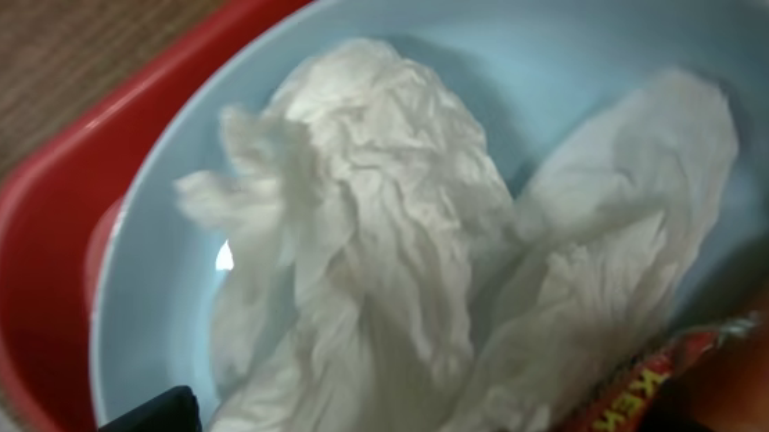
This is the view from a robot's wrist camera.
In this photo, which way should my eyes move to go from the white tissue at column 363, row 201 to the carrot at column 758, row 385, right or left?
Right
If I flick the carrot sideways toward whichever left-or-right border of the image is farthest, does it go left or right?
Left
Scanning the photo bottom row first and moving up, which gets encountered later, the carrot or the white tissue?
The white tissue
With a dark bar growing down from the image's top, would the carrot stay uncovered longer than the white tissue?
Yes
